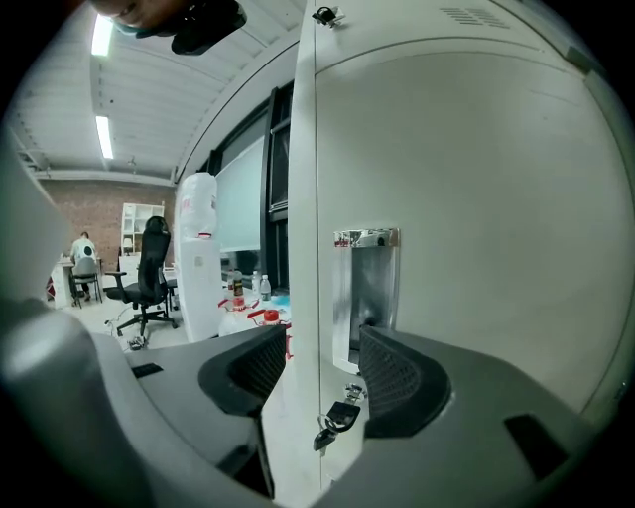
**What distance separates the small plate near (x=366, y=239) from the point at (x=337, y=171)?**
2.1 in.

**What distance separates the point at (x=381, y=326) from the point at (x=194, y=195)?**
48.6 in.

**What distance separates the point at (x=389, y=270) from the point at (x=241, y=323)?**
29.0 in.

